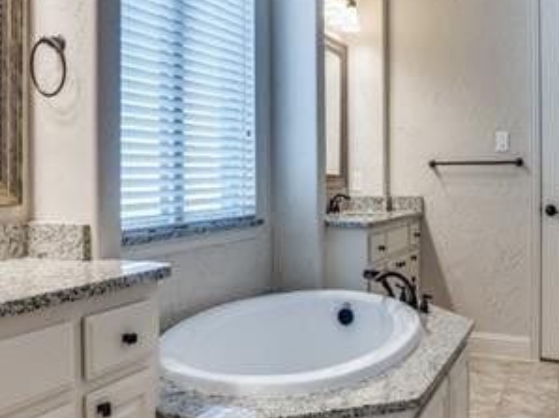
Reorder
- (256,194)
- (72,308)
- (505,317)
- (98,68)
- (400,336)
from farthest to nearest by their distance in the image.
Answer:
(505,317)
(256,194)
(400,336)
(98,68)
(72,308)

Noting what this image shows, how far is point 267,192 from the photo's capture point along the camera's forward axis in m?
3.05

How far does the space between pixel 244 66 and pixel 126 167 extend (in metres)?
0.95

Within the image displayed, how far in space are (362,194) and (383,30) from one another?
1.02 meters

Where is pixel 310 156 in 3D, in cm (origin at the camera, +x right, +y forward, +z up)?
(15, 296, 25)

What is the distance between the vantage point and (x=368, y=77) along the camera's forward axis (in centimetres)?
385

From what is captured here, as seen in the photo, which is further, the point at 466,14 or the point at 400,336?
the point at 466,14

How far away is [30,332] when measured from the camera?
1.19 m

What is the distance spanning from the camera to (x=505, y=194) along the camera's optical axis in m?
3.64

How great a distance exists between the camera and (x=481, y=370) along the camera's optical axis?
11.5 ft

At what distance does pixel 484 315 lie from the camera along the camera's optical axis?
374 centimetres

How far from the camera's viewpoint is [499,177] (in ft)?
12.0

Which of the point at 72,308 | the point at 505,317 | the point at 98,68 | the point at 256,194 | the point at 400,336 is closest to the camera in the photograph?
the point at 72,308

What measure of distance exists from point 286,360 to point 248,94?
1.22 meters

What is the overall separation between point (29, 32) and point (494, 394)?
2.67 meters

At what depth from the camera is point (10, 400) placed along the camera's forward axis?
3.77ft

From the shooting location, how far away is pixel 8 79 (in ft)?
5.65

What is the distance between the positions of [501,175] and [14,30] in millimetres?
2832

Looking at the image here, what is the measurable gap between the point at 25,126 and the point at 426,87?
8.79 feet

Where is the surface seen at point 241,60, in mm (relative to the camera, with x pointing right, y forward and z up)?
(-176, 2844, 686)

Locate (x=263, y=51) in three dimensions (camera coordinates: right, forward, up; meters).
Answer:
(-0.08, 3.00, 0.77)

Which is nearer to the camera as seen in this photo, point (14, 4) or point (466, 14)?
point (14, 4)

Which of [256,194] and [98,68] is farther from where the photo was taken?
[256,194]
